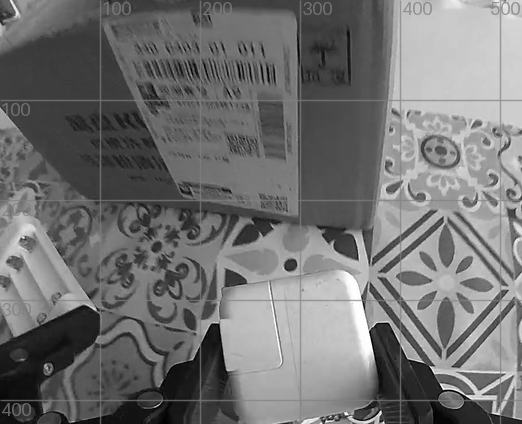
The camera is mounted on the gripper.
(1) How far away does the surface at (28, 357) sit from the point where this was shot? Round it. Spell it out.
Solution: ten centimetres
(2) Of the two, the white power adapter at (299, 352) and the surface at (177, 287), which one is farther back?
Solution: the surface at (177, 287)
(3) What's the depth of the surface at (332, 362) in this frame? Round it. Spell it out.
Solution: nine centimetres
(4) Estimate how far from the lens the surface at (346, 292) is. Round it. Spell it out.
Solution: ten centimetres
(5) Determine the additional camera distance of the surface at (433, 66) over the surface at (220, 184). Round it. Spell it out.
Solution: nine centimetres
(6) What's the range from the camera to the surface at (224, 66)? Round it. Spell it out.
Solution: twelve centimetres
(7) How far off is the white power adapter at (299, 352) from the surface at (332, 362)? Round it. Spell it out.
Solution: one centimetre
